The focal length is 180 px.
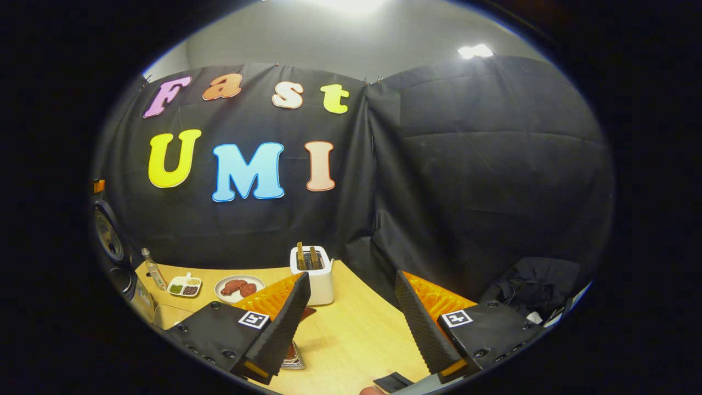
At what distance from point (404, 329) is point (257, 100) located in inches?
51.30

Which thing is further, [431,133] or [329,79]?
[329,79]

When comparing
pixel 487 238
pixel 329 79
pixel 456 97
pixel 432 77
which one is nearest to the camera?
pixel 487 238

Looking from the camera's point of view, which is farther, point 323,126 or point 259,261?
point 323,126

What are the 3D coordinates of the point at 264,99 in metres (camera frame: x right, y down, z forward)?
(-0.503, -0.663, 0.765)

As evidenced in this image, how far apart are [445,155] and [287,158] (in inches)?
31.01

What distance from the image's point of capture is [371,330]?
1.134ft

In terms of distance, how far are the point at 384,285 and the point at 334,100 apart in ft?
4.496

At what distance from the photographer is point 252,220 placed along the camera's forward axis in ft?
2.555

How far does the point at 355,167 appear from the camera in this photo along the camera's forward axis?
1.060 meters

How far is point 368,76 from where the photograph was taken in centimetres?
121.7

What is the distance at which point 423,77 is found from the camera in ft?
2.426

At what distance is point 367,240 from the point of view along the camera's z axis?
41.09 inches

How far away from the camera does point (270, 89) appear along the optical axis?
0.773m

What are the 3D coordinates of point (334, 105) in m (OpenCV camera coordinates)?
(-0.114, -0.718, 1.022)

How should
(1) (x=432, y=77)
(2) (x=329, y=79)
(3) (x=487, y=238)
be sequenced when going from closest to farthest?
(3) (x=487, y=238), (1) (x=432, y=77), (2) (x=329, y=79)

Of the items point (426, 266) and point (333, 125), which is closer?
point (426, 266)

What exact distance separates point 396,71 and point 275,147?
4.061 ft

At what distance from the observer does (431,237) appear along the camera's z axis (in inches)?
29.97

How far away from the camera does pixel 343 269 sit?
72.7 centimetres

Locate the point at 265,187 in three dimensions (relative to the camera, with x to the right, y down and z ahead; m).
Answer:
(-0.432, -0.074, 0.812)

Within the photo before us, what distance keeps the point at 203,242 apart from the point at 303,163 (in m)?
0.731

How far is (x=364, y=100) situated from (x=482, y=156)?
0.975 metres
